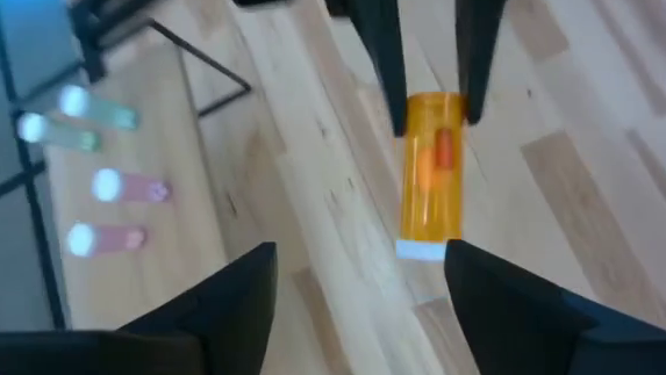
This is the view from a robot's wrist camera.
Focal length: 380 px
Question: Would the spot at pixel (624, 216) be more than 200mm from the camera in this shot?
Answer: Yes.

Question: How far from the camera would you say the spot at pixel (0, 158) is? (in millimetres) No need to be exact.
Answer: 1968mm.

Question: How far does the spot at pixel (320, 303) lie from the point of view of this shot? (in millimetres) No need to be exact.
Answer: 446mm.

Question: Which is more close to camera, the spot at pixel (213, 101) or the spot at pixel (387, 50)?
Answer: The spot at pixel (387, 50).

Question: the spot at pixel (159, 245) further than 100mm from cam
Answer: Yes.

Question: Tell me the distance from the camera to the spot at pixel (212, 149). (in millimetres) No need to be exact.
Answer: 522mm.

Question: If you measured straight from the spot at pixel (213, 101) to the spot at pixel (212, 149) with a ruler, what would you get? (in millimetres) No need to be exact.
Answer: 69mm.

Question: Distance of the spot at pixel (624, 216) relative to the spot at pixel (0, 158)? (in millimetres) No need to be exact.
Answer: 2624mm.

